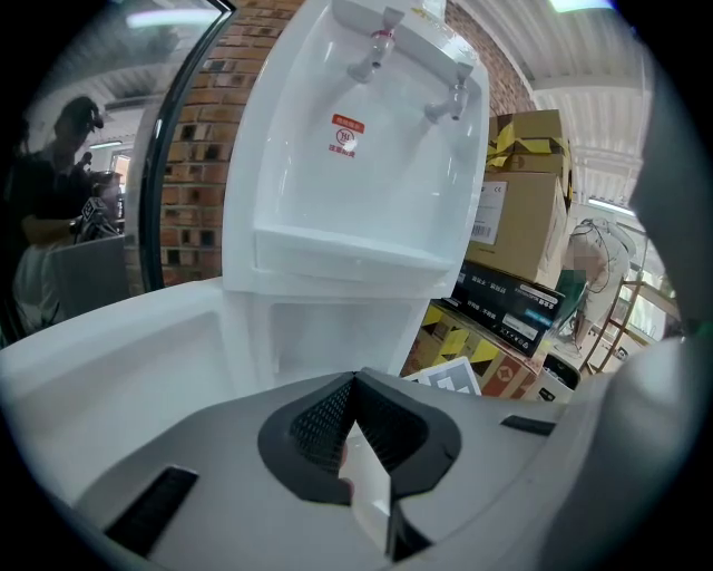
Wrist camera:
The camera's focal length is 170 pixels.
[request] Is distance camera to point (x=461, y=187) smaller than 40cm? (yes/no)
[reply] Yes.
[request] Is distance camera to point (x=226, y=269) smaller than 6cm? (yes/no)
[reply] No.
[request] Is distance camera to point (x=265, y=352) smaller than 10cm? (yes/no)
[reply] No.
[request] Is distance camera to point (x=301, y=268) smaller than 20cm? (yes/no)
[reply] Yes.
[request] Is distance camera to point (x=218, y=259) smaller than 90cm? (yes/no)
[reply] Yes.
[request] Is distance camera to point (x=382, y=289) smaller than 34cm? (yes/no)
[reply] Yes.
